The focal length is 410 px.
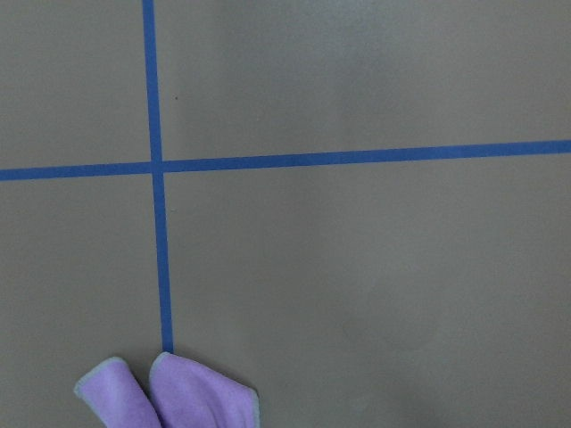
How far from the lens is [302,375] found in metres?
0.355

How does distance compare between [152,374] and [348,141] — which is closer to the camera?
[348,141]

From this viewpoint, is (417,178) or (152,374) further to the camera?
(152,374)

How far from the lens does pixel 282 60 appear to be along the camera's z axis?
336 mm

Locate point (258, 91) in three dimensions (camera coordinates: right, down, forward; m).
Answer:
(-0.023, -0.100, 0.340)

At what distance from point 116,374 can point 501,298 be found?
33.1 cm

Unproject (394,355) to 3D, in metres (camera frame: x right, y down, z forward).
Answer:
(0.090, 0.119, 0.344)

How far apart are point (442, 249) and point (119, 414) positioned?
11.84 inches

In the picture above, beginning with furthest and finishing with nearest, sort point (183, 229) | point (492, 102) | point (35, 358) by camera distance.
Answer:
point (35, 358)
point (183, 229)
point (492, 102)

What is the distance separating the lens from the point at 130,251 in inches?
14.33

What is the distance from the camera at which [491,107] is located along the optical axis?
32.0cm

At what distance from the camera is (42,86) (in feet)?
1.186

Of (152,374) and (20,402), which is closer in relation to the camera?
(152,374)

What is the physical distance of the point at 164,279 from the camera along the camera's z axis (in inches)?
14.28

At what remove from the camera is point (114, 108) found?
0.356m

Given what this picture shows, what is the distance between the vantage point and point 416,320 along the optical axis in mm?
340

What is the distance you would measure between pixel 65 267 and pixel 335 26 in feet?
1.028

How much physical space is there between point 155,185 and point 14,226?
0.140m

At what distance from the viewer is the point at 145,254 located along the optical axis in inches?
14.27

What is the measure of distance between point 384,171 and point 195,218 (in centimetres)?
16.3

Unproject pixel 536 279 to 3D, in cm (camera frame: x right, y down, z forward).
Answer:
(19.8, 5.3, 32.6)

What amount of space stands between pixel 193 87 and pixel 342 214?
0.537 feet

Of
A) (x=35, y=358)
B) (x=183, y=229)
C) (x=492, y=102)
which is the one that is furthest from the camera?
(x=35, y=358)
